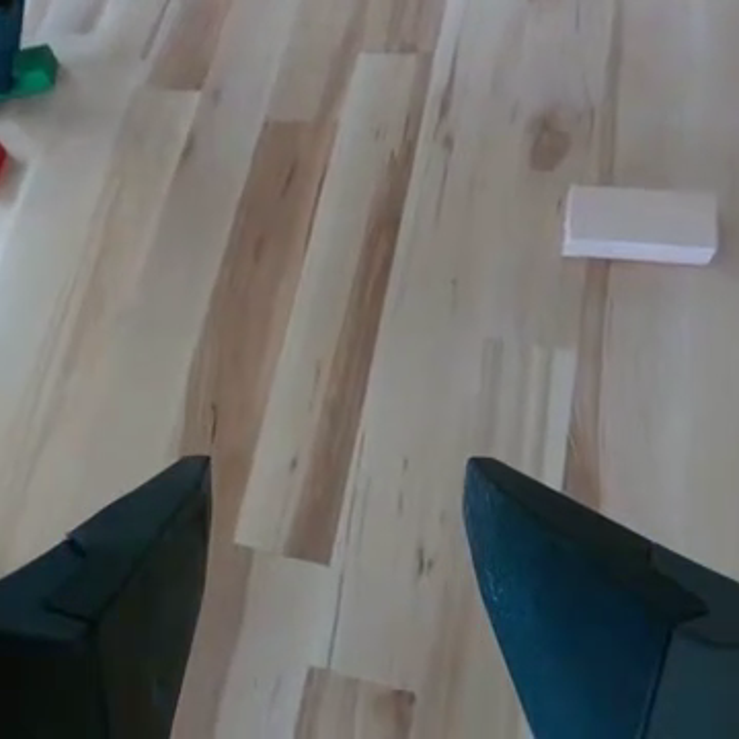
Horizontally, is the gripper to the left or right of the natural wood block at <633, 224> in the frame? left
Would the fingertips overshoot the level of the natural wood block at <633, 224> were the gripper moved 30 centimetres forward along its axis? yes
